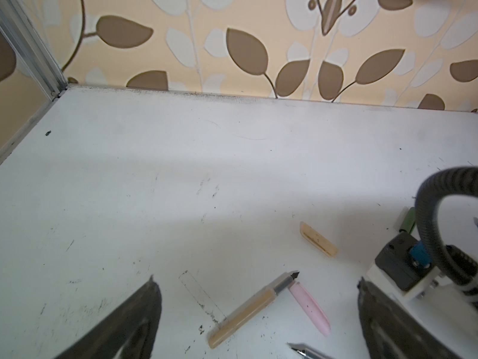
Question: If this photo were flipped vertically, top to bottom, would the green cap at <408, 220> be on the left or right side of the tan pen at <246, 310>?
Answer: Right.

Question: A bar sliding in from the right side of the image would reach which one last, the tan pen at <246, 310> or the green cap at <408, 220>?
Answer: The tan pen.

Question: Which of the tan pen at <246, 310> or the green cap at <408, 220> has the larger y coordinate if y increases downward in the image?
Answer: The tan pen.

